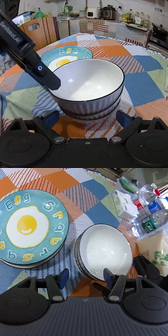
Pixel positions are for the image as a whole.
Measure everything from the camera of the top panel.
viewer distance to the wooden chair at (41, 31) - 63.7 cm
viewer distance to the teal fried-egg plate at (65, 54) - 36.8 cm
viewer distance to the spot at (85, 77) - 16.7 cm
viewer distance to the spot at (97, 31) - 132.2 cm
viewer distance to the spot at (57, 57) - 35.8 cm
viewer distance to the spot at (64, 75) - 15.8 cm
Euclidean distance the wooden chair at (41, 31) to the teal fried-egg plate at (65, 54) - 49.1 cm
less depth (the spot at (138, 94) vs the spot at (37, 36)) - the spot at (138, 94)
